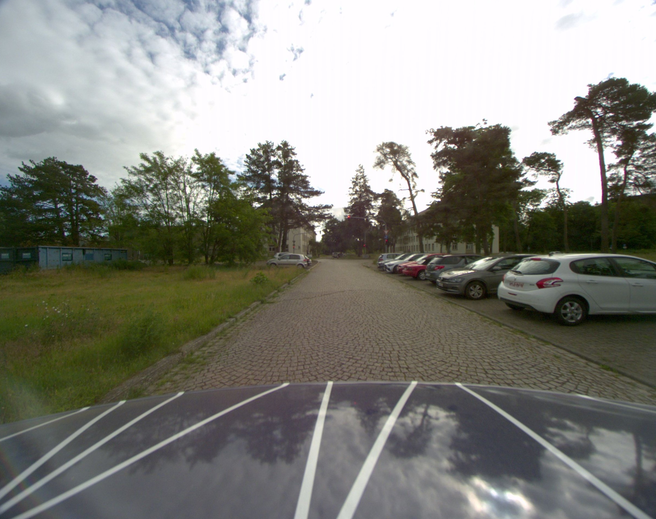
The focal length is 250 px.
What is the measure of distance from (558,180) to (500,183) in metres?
25.9

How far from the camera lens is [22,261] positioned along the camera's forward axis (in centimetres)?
1455

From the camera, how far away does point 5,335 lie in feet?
16.1

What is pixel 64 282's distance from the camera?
12.6 m

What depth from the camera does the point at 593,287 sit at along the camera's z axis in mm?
5020

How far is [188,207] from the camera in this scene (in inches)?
873

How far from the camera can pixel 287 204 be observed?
40.1 m

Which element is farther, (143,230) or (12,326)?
(143,230)

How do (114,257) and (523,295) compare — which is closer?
(523,295)

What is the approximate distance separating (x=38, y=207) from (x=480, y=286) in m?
62.0

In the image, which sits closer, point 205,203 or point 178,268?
point 178,268

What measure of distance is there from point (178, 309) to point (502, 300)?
344 inches

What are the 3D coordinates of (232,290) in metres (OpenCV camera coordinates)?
(-3.75, 1.23, 9.91)

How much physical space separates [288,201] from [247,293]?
36903 mm

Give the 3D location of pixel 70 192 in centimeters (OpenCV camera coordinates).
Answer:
(-5224, -1358, 5102)

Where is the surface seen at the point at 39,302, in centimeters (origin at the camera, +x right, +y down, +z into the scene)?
(-971, 143, 852)

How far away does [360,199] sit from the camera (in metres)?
61.8

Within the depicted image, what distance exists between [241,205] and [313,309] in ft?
55.1

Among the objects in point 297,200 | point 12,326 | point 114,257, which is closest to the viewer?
point 12,326

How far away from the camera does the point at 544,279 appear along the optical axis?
532 centimetres

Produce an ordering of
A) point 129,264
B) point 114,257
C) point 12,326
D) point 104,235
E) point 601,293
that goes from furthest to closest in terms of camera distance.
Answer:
point 104,235
point 114,257
point 129,264
point 12,326
point 601,293

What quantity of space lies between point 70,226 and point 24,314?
50758 millimetres

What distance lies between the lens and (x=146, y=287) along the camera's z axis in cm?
1197
